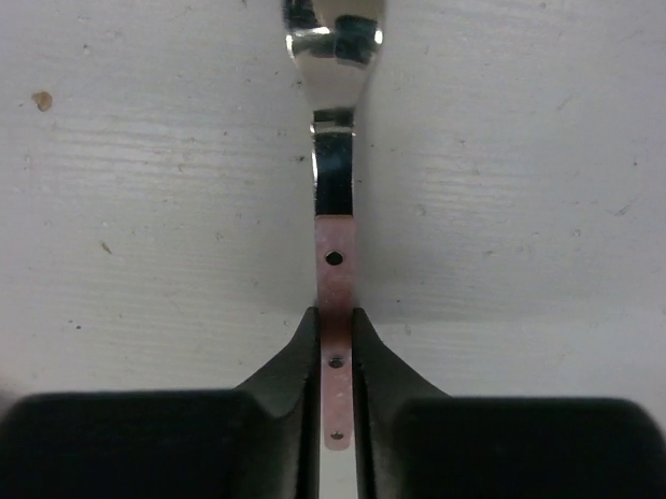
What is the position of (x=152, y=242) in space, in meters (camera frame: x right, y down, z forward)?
(-0.059, -0.002, 0.138)

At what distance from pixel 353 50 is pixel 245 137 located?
3.7 centimetres

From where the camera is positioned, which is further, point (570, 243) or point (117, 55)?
point (570, 243)

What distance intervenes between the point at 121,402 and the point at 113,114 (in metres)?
0.105

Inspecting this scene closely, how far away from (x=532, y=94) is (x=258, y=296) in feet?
0.342

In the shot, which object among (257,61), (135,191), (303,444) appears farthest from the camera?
(135,191)

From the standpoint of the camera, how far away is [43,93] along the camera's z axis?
11.4cm

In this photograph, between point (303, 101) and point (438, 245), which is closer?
point (303, 101)

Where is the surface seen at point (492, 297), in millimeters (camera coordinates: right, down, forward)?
(55, 16, 144)

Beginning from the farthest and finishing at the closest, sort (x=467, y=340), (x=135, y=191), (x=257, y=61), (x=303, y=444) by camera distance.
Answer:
(x=467, y=340) → (x=135, y=191) → (x=257, y=61) → (x=303, y=444)

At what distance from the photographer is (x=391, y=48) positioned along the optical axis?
0.103 meters

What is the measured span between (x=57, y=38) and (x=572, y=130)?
0.134 meters

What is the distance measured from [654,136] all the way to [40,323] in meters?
0.213

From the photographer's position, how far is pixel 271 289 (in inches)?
5.78

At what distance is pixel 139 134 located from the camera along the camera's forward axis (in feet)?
0.389

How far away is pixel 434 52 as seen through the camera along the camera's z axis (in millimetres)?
103

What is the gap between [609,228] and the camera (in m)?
0.126

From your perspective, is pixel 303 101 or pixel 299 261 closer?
pixel 303 101

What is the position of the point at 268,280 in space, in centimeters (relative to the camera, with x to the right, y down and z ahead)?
(-2.2, 1.0, 14.5)

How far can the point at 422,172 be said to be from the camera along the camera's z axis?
12.0 centimetres

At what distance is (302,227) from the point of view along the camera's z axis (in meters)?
0.132

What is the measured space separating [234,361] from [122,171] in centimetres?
8.3

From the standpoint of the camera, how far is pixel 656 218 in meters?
0.124
